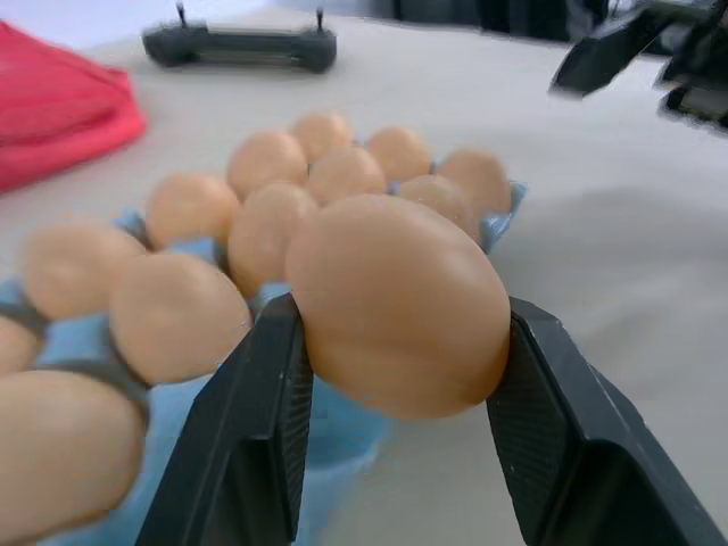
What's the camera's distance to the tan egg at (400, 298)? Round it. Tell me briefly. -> In this image, the depth of the tan egg at (400, 298) is roughly 8 cm.
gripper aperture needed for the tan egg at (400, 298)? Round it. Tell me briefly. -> The estimated width of the tan egg at (400, 298) is 4 cm.
